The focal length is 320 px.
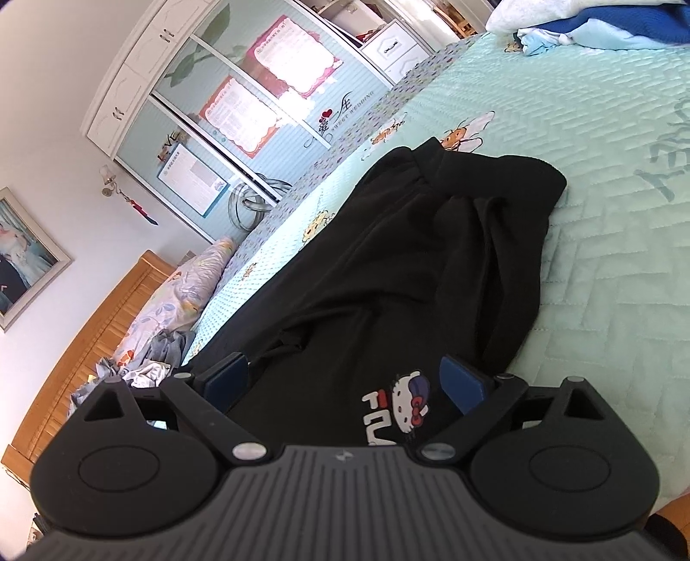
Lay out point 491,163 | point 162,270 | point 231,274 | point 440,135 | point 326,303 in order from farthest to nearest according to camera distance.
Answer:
point 162,270 → point 231,274 → point 440,135 → point 326,303 → point 491,163

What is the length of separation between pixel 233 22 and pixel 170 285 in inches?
81.07

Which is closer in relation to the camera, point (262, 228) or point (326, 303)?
point (326, 303)

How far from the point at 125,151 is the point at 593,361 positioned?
333.9 centimetres

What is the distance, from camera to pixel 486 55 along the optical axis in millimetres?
551

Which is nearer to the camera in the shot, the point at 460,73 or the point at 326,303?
the point at 326,303

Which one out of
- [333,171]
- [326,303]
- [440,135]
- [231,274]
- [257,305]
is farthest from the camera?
[231,274]

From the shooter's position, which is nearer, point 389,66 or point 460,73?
point 460,73

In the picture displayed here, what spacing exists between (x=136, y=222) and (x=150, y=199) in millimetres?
401

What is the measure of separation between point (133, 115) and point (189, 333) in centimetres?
235.4

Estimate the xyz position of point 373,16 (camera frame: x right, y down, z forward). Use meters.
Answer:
(0.249, -2.386, 2.167)

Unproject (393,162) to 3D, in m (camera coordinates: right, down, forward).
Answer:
(0.060, -0.150, 0.388)

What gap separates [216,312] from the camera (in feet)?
3.389

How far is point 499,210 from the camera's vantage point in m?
0.180

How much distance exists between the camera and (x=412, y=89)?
935mm

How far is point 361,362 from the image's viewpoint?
0.242 meters

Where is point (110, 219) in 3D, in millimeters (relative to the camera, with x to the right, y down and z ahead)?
(-1871, -487, 2016)

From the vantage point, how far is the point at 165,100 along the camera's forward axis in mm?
2128

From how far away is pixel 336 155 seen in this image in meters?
1.197

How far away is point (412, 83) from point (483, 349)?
1.243 metres

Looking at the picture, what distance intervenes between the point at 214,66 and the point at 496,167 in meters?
2.697

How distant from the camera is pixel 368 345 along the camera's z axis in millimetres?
249

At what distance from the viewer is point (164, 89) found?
2.074 m
